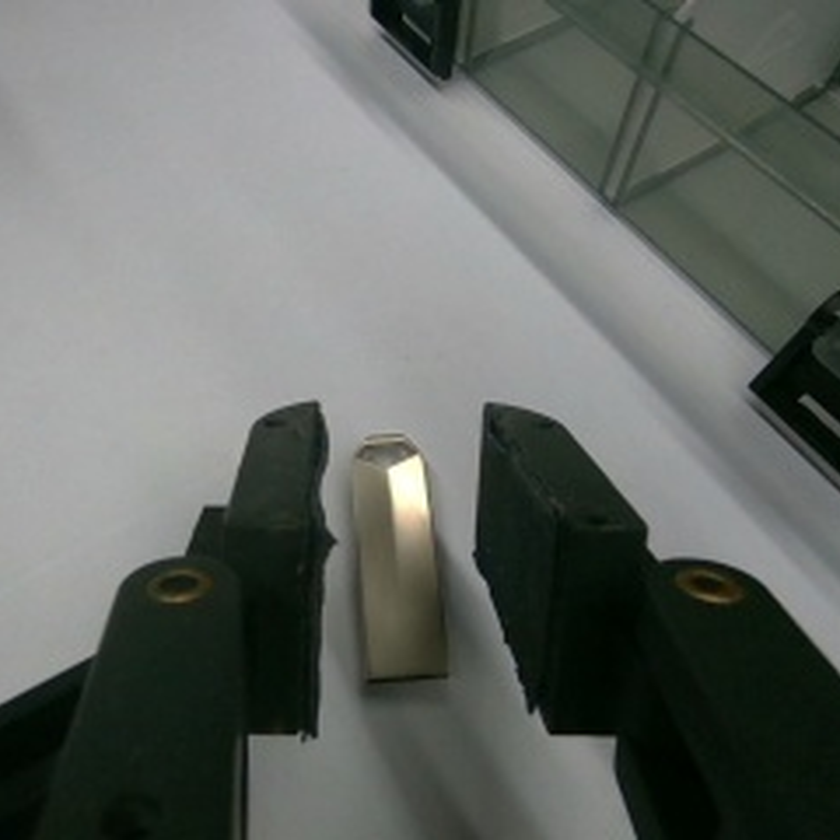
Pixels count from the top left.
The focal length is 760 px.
Operator: Give me the depth of the small metal flash drive at (x=400, y=558).
A) 0.116 m B) 0.064 m
Robot: A
Operator: How long is the small metal flash drive at (x=400, y=558) please?
A) 0.038 m B) 0.004 m C) 0.018 m D) 0.009 m
Robot: A
Operator: Can I get the width of the small metal flash drive at (x=400, y=558)?
A) 0.023 m B) 0.012 m
Robot: B
